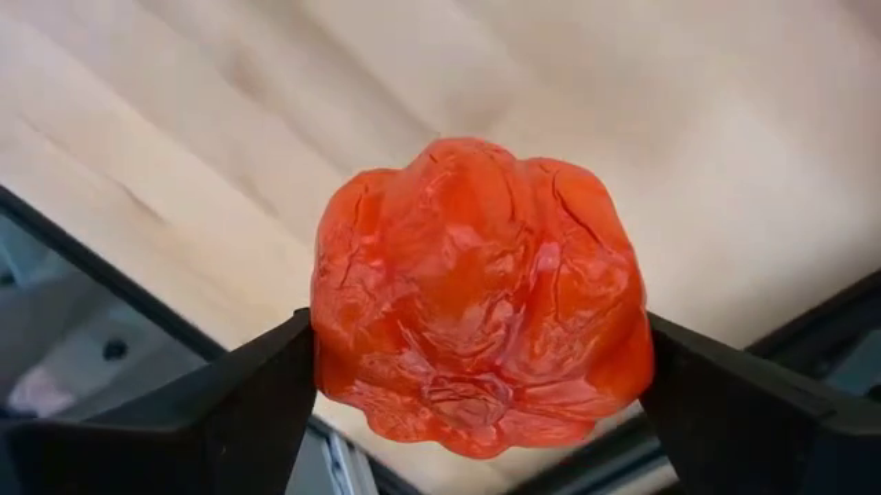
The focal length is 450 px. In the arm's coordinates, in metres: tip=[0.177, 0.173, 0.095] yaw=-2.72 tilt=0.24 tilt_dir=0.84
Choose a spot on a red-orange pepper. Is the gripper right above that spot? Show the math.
Red-orange pepper: at (475, 294)
Spot straight below the gripper: (480, 328)
Offset right in the picture ~ 0.002 m
Offset up in the picture ~ 0.024 m
Picture right, in the arm's axes = (cos(yaw), sin(yaw)) = (cos(-2.72), sin(-2.72)) = (-0.912, -0.409)
Picture up, in the arm's axes = (-sin(yaw), cos(yaw)) = (0.409, -0.912)
Move = offset right * picture right + offset up * picture up = 0.002 * (-0.912, -0.409) + 0.024 * (0.409, -0.912) = (0.008, -0.023) m
Target = tip + move = (0.177, 0.173) + (0.008, -0.023) = (0.185, 0.150) m
Distance to move = sqrt(0.008**2 + (-0.023)**2) = 0.024 m
Lined up (within 0.02 m)? 0.024 >= 0.02, so no
